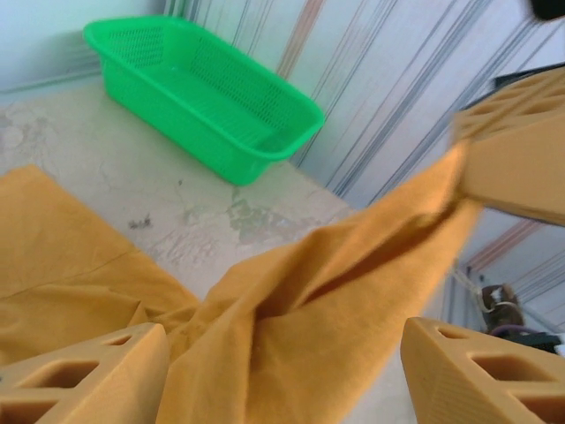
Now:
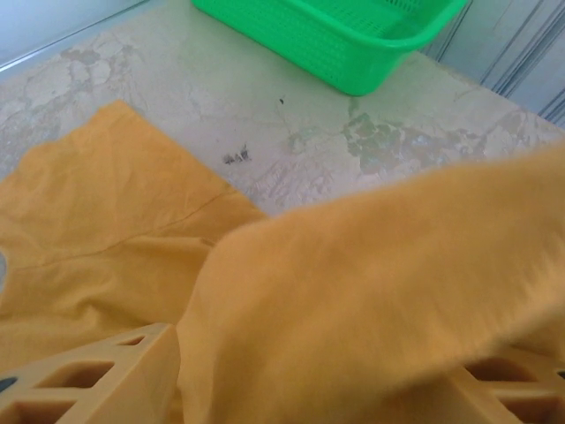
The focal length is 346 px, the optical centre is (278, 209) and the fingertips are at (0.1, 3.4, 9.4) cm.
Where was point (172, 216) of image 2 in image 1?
[80, 269]
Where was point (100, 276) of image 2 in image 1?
[6, 318]
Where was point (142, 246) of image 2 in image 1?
[49, 293]
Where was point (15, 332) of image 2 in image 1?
out of view
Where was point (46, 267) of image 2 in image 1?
out of view
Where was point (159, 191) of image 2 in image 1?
[68, 246]
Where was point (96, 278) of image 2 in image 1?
[2, 321]
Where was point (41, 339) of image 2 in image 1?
out of view
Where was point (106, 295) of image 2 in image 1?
[12, 335]
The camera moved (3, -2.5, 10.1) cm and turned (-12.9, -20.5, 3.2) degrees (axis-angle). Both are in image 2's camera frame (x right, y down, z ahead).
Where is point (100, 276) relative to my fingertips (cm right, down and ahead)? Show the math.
Same point in image 1: (6, 318)
Lens distortion: small
Without the rotation = (6, 318) rotated by (12.9, 20.5, -3.2) degrees = (177, 234)
Parallax in x = 177 - 100 = 77 px
Pixels from centre = 177 - 278 = -101 px
Depth = (focal length * move right - pixels from centre * move ahead) / parallax = (346 * 3 - (-101) * 10.1) / 77 = (1038 - (-1020.1)) / 77 = 2058.1 / 77 = 26.7 cm
Right of the camera: about -13.9 cm
Down from the camera: about 5.2 cm
From the fingertips = (right, down, depth) - fingertips = (-13.9, 5.2, 26.7) - (0.1, 3.4, 9.4) = (-14.0, 1.8, 17.3) cm
Between the fingers? no
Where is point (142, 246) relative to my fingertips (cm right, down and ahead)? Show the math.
Same point in image 1: (49, 293)
Lens distortion: small
Without the rotation = (49, 293) rotated by (12.9, 20.5, -3.2) degrees = (204, 214)
Parallax in x = 204 - 142 = 62 px
Pixels from centre = 204 - 278 = -74 px
Depth = (focal length * move right - pixels from centre * move ahead) / parallax = (346 * 3 - (-74) * 10.1) / 62 = (1038 - (-747.4)) / 62 = 1785.4 / 62 = 28.8 cm
Right of the camera = (x - centre x) * depth / focal length = (142 - 278) * 28.8 / 346 = -11.3 cm
Down from the camera = (y - centre y) * depth / focal length = (246 - 209) * 28.8 / 346 = 3.1 cm
From the fingertips = (right, down, depth) - fingertips = (-11.3, 3.1, 28.8) - (0.1, 3.4, 9.4) = (-11.4, -0.3, 19.4) cm
Between the fingers? no
